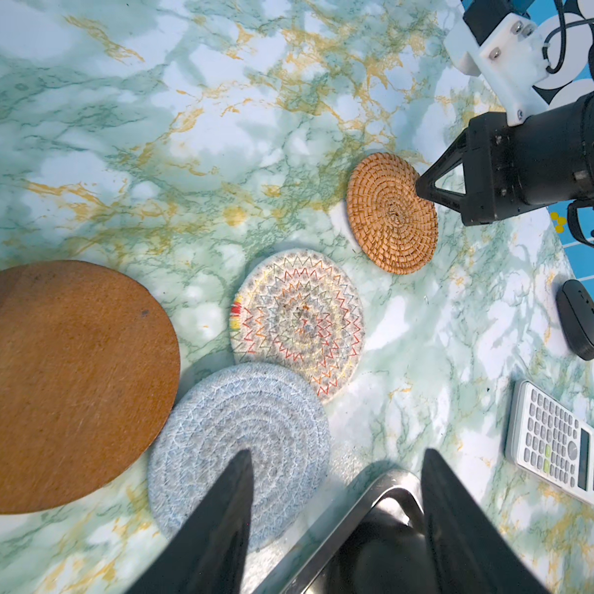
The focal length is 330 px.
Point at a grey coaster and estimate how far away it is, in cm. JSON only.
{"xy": [254, 407], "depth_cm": 21.3}
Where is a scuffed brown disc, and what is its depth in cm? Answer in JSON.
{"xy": [36, 372], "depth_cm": 16.0}
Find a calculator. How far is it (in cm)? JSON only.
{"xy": [554, 446], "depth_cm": 35.6}
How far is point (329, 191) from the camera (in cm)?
27.5
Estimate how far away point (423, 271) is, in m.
0.320
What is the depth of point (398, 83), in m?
0.342
